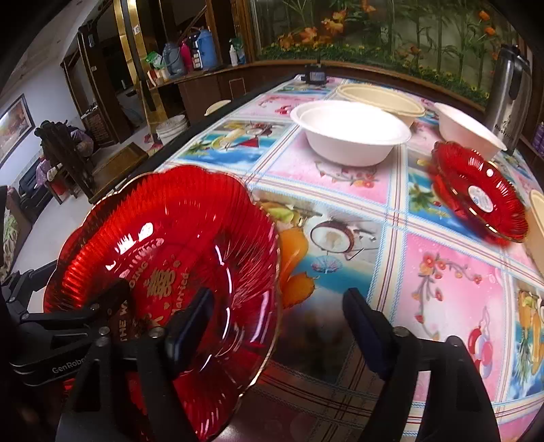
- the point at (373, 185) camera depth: 18.6 cm
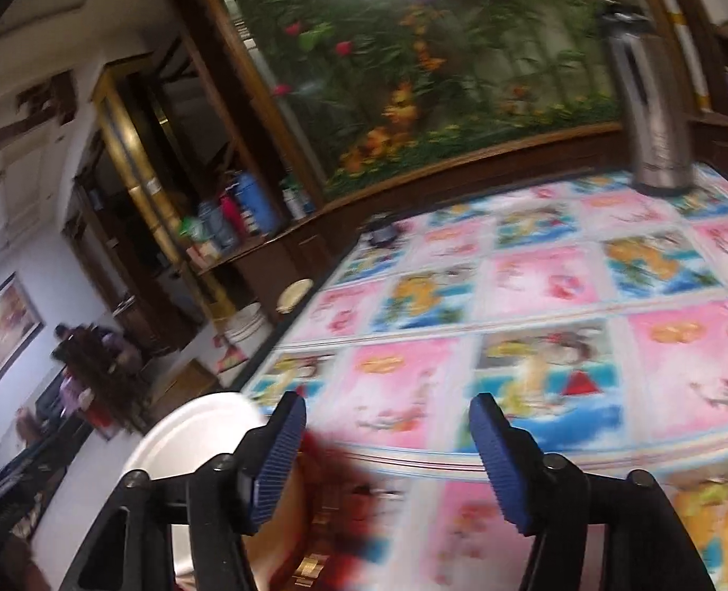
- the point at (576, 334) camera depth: 23.5 cm
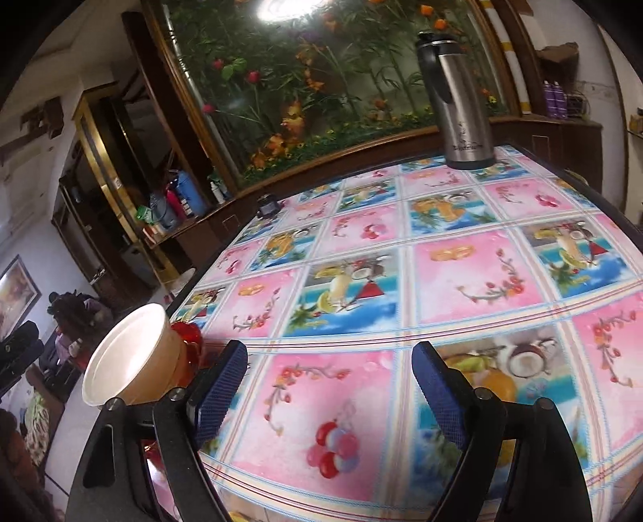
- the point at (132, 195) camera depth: 158.6 cm
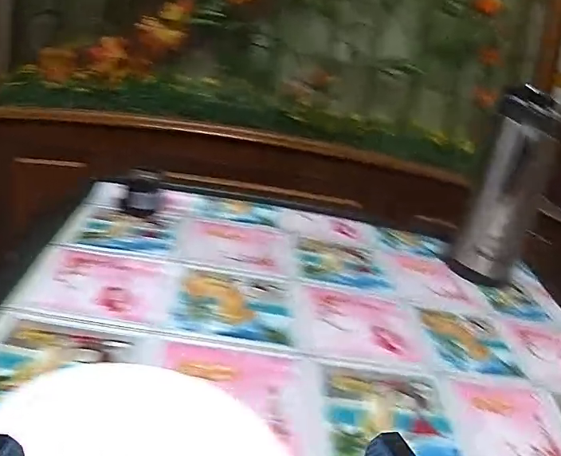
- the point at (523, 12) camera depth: 143.1 cm
